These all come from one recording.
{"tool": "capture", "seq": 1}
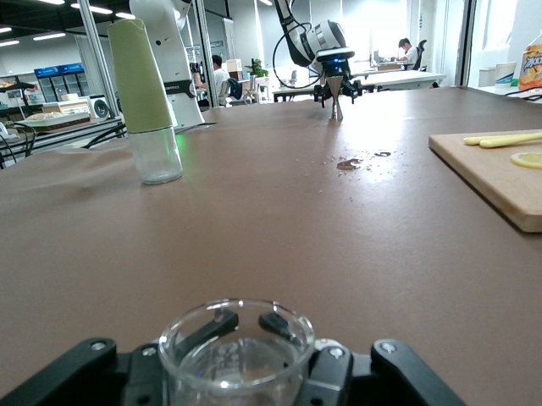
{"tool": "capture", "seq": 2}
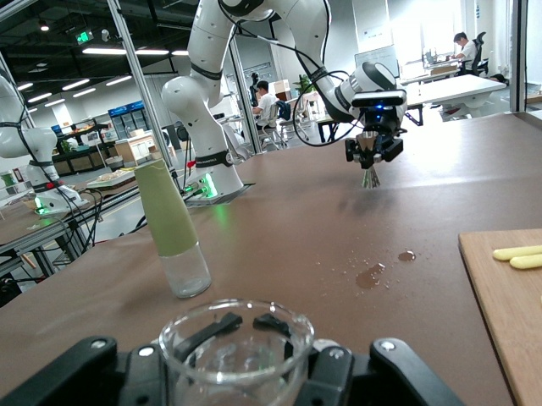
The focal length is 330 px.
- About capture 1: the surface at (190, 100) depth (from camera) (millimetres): 1030
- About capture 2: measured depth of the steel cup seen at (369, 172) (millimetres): 864
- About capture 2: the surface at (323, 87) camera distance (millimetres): 901
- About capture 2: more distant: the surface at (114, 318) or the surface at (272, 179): surface at (272, 179)
